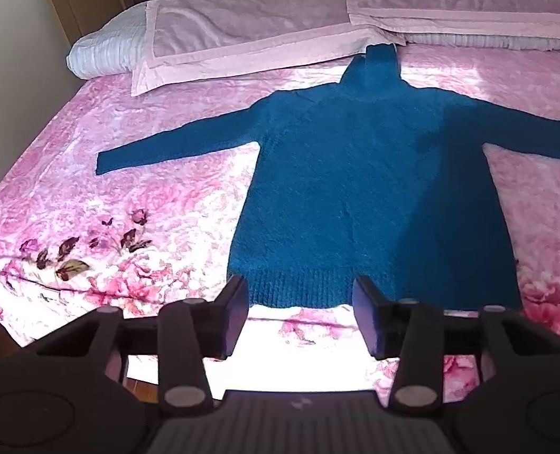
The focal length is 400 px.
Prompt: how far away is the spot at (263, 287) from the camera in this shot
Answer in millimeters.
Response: about 610 mm

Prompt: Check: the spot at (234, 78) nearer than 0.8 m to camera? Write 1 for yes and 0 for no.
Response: 0

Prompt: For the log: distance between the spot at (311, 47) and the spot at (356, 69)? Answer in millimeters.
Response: about 133 mm

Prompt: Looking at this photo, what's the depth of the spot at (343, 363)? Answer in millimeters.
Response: about 566 mm

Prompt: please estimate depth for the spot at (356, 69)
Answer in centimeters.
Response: about 96.1 cm

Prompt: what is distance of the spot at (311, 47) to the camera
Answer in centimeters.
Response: about 97.6 cm

